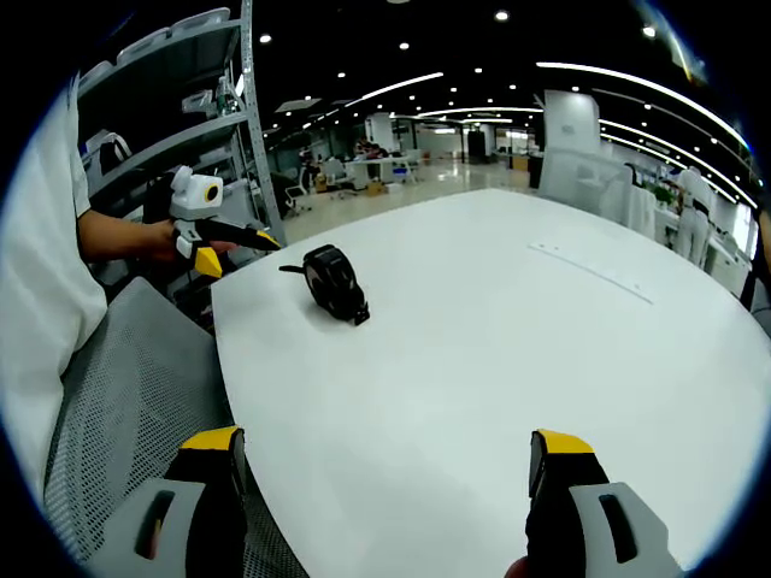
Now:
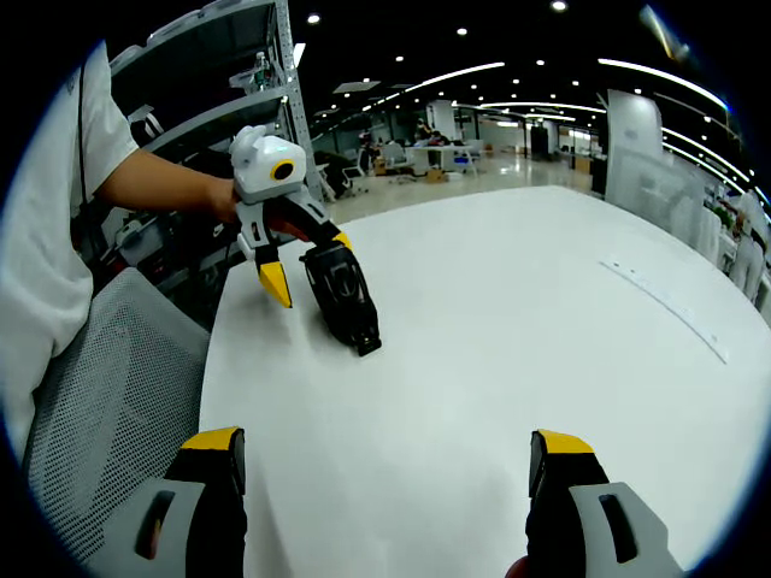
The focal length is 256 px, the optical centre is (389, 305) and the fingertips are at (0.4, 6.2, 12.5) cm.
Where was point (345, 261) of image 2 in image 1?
[339, 257]
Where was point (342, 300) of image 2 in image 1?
[340, 284]
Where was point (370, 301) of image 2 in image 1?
[358, 286]
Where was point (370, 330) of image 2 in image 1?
[360, 306]
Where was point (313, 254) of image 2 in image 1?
[313, 255]
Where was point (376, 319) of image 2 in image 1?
[364, 299]
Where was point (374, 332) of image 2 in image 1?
[364, 307]
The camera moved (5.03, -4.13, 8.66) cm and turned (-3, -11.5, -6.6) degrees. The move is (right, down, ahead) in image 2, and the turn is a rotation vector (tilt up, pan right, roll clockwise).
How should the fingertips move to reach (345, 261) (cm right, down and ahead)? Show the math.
Same point in image 1: (339, 257)
Lens distortion: small
Without the rotation = (339, 257) rotated by (3, 11.5, 6.6) degrees = (397, 241)
Disparity in x = 397 − 345 = 52 px
Pixels from centre = 397 − 389 = 8 px
Depth = (focal length × move right − pixels from centre × move ahead) ÷ disparity = (256 × 5.03 − 8 × 8.66) ÷ 52 = (1287.68 − 69.28) ÷ 52 = 1218.4 ÷ 52 = 23.4 cm
Right of the camera ≈ -4.2 cm
Down from the camera ≈ -4.1 cm
Offset = (right, down, depth) − fingertips = (-4.2, -4.1, 23.4) − (0.4, 6.2, 12.5) = (-4.6, -10.3, 10.9) cm
Between the fingers? no
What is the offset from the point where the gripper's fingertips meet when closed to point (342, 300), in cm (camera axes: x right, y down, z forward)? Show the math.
Same point in image 1: (340, 284)
Lens distortion: small
Without the rotation = (340, 284) rotated by (3, 11.5, 6.6) degrees = (395, 268)
Disparity in x = 395 − 342 = 53 px
Pixels from centre = 395 − 389 = 6 px
Depth = (focal length × move right − pixels from centre × move ahead) ÷ disparity = (256 × 5.03 − 6 × 8.66) ÷ 53 = (1287.68 − 51.96) ÷ 53 = 1235.72 ÷ 53 = 23.3 cm
Right of the camera = (x − centre x) × depth ÷ focal length = (342 − 389) × 23.3 ÷ 256 = -4.3 cm
Down from the camera = (y − centre y) × depth ÷ focal length = (300 − 305) × 23.3 ÷ 256 = -0.5 cm
Offset = (right, down, depth) − fingertips = (-4.3, -0.5, 23.3) − (0.4, 6.2, 12.5) = (-4.7, -6.7, 10.8) cm
Between the fingers? no
